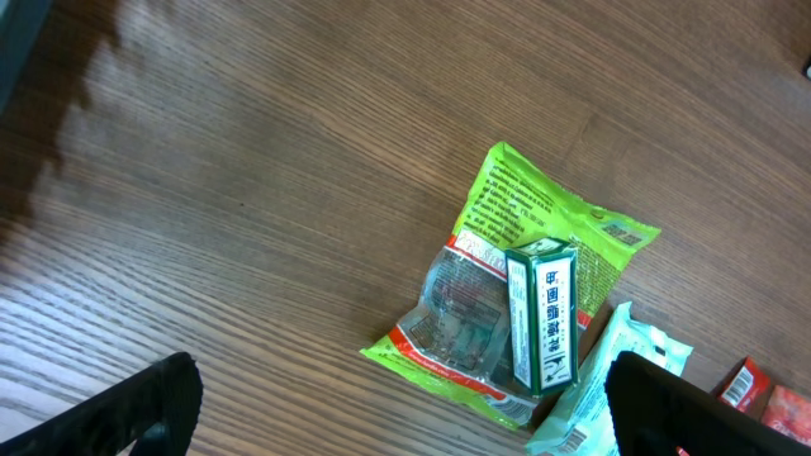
Gripper needs to line up with the green snack bag located at (446, 347). Right or left?
Options: right | left
=> right
To keep away from the teal packet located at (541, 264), should the gripper head left or head right?
Options: left | right
=> left
Tell me whether the green snack bag located at (446, 347) needs to go down or up in the image to reach the teal packet.
Options: up | down
=> up
